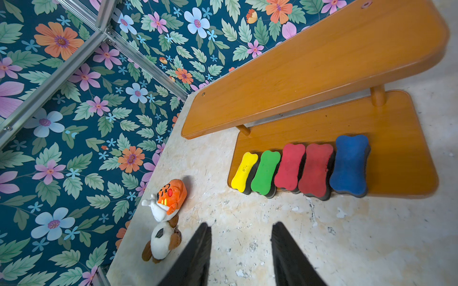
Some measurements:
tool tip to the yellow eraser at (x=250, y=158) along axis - 19.5 cm
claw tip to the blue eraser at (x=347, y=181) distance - 16.1 cm
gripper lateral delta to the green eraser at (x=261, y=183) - 4.0 cm to the right
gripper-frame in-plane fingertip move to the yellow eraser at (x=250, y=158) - 2.6 cm to the right, 7.8 cm down
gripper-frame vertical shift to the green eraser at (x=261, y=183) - 8.9 cm down
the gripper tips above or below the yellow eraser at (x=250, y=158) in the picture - below
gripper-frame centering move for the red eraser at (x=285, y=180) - 7.2 cm to the right, 6.9 cm down
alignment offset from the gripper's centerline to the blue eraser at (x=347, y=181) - 13.0 cm to the right, 3.8 cm down
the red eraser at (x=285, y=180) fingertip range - 16.1 cm
